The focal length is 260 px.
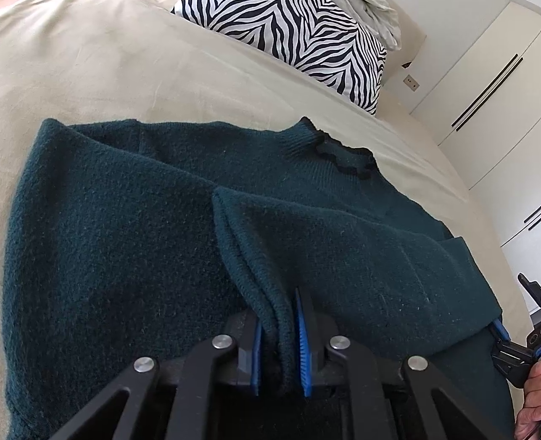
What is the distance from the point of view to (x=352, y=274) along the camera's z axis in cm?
14.6

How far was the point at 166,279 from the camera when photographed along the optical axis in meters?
0.099

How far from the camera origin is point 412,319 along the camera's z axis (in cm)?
15.0

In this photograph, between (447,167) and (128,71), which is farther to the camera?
(447,167)

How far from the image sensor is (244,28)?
459 millimetres

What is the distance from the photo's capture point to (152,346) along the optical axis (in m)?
0.081

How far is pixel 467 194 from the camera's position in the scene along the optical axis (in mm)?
789

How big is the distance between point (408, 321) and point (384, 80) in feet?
6.799

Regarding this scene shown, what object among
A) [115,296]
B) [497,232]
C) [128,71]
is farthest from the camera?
[497,232]

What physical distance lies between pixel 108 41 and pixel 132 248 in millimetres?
272

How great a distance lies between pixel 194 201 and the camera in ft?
0.414

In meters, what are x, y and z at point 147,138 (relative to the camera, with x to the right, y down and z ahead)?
(-0.073, -0.048, 0.135)

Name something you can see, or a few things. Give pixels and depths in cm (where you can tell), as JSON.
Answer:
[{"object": "bed", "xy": [66, 60]}, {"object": "zebra pillow", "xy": [286, 19], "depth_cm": 46.4}, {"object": "dark green sweater", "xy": [142, 229], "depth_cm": 10.3}]

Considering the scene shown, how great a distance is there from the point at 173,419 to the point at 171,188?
103 mm

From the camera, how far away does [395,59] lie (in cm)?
150.5

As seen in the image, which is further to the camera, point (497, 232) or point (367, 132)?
point (497, 232)

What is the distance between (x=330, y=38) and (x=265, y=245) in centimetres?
63.1

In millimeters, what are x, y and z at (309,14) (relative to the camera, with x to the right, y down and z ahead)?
(91, -506, 479)
